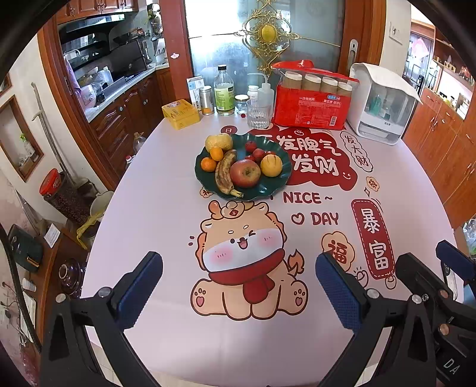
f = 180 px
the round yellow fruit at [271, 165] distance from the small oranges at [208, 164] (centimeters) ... 15.0
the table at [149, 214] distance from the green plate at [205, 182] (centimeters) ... 15.6
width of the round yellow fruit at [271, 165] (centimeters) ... 5.3
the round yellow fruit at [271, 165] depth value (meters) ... 0.406
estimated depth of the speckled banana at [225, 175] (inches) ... 16.0
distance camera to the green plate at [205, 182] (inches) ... 16.4
